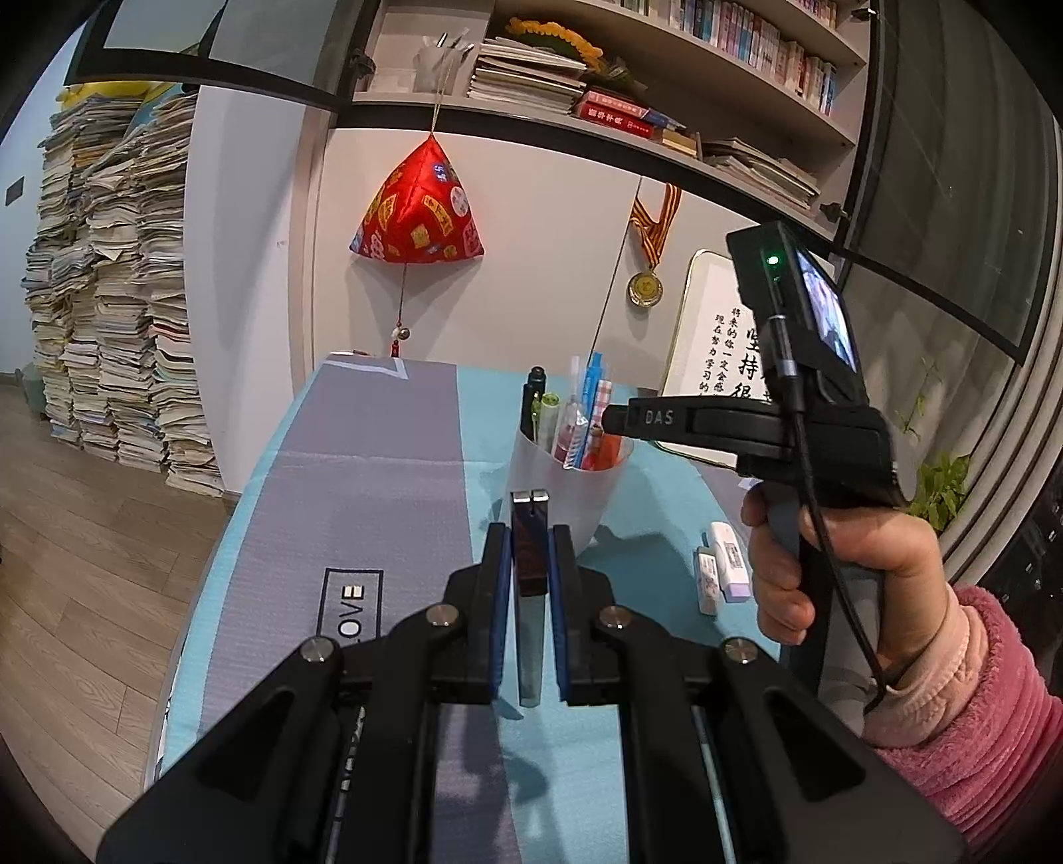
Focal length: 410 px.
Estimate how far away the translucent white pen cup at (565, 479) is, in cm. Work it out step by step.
Real span: about 6.6 cm
Edges: (512, 455), (609, 499)
Span in the image = sqrt((609 - 512)^2 + (499 - 455)^2) = 107 px
Depth = focal length * real span / span in the image = 410 * 6.6 / 107 = 25.3 cm
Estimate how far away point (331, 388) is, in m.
0.402
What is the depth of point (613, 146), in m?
0.550
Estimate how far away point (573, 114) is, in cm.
53.2
